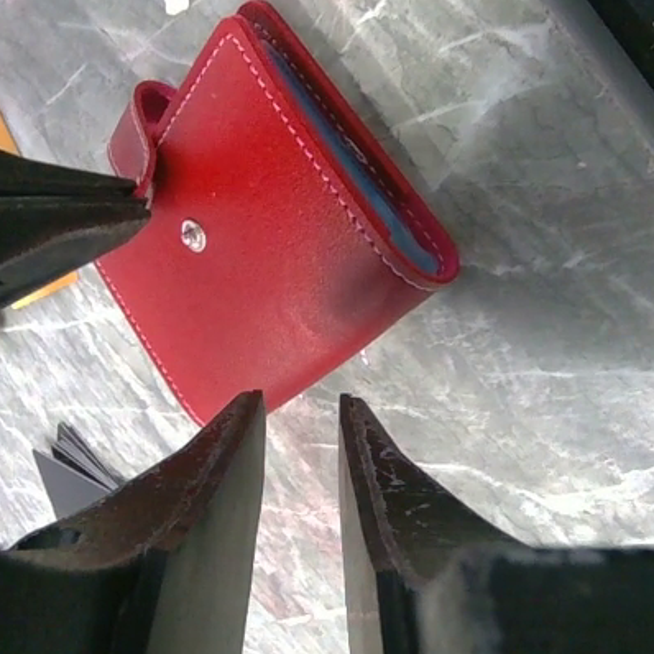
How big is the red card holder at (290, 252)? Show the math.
Actual size ≈ 8.8 cm
Opposite edges: (137, 87), (346, 360)
Apparent size = sqrt((346 - 137)^2 + (360 - 87)^2) = 344 px
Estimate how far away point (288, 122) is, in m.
0.15
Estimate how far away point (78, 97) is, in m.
0.22
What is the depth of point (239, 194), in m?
0.17
